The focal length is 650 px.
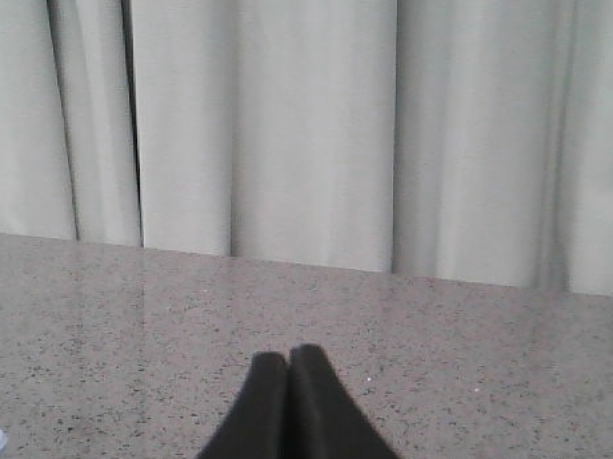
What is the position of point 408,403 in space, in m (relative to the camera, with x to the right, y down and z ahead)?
(0.067, 0.116, 0.437)

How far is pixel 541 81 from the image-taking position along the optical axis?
0.600 m

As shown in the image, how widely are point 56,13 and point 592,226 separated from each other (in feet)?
1.854

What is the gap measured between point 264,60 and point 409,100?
0.150 m

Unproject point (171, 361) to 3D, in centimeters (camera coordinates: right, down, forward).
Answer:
(-9.8, 9.6, 47.4)

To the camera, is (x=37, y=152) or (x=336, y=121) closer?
(x=336, y=121)

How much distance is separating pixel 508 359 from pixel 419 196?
0.664 feet

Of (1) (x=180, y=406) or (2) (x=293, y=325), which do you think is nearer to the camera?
(1) (x=180, y=406)

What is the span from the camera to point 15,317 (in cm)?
52.7

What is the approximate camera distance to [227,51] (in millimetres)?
641

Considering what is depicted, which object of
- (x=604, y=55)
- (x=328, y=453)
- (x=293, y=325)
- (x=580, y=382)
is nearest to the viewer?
(x=328, y=453)

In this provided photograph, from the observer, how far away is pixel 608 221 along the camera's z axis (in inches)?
24.30

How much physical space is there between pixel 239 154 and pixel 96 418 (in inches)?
13.41

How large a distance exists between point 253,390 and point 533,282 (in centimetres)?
60.7

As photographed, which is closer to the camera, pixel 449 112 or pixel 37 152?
pixel 449 112

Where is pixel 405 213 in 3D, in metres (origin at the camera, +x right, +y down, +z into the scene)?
(0.100, -0.016, 0.657)

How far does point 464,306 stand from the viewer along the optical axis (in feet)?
1.937

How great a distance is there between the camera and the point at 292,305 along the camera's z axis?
574 millimetres

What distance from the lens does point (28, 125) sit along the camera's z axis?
0.676m

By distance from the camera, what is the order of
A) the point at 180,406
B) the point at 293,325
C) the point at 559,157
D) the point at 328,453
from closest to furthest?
the point at 328,453
the point at 180,406
the point at 293,325
the point at 559,157

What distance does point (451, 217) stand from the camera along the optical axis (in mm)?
641

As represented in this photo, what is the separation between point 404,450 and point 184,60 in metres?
0.419

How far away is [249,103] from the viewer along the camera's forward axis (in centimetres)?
66.3
